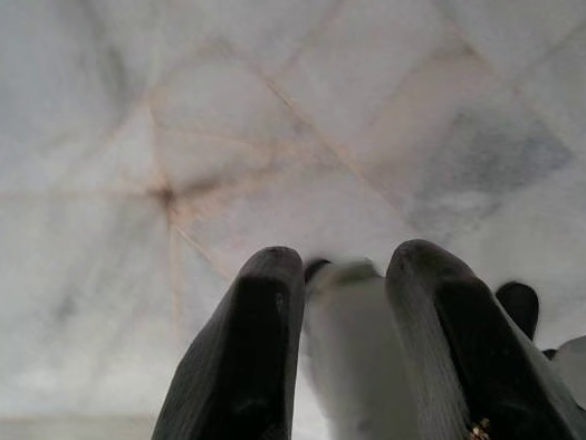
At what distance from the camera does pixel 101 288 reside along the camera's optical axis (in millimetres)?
665

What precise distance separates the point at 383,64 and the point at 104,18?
41.8cm

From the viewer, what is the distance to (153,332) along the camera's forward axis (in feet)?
2.159

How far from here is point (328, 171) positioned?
659mm

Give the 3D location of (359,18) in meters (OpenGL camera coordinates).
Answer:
(0.099, 0.298, -0.671)

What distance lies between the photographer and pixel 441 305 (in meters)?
0.070

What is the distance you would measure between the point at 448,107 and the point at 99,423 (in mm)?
685

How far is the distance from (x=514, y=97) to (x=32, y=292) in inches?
29.98

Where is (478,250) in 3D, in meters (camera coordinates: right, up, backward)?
(0.271, -0.045, -0.647)

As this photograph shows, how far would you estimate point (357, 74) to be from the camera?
66.6 centimetres

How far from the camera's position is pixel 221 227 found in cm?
66.0

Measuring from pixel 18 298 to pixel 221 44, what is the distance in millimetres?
476

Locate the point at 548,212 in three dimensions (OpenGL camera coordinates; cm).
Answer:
(37.6, 1.1, -64.7)

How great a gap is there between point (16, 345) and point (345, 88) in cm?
60.9

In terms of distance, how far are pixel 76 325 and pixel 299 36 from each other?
0.534 m

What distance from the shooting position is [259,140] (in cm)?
66.5

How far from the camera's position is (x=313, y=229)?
0.655 meters

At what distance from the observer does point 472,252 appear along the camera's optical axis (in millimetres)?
647
